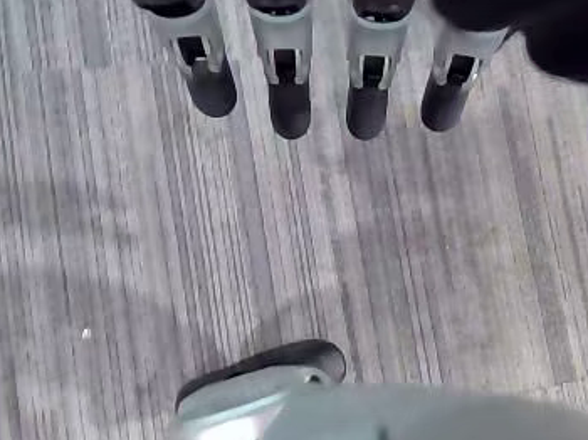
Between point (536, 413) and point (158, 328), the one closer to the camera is point (536, 413).
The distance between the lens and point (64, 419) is 543 millimeters.
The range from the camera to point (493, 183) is 614 millimeters.
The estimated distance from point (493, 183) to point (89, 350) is 488 millimeters.
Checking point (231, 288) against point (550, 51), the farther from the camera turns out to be point (231, 288).
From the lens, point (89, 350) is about 559 millimeters away.
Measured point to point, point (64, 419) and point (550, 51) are 576 millimeters apart.
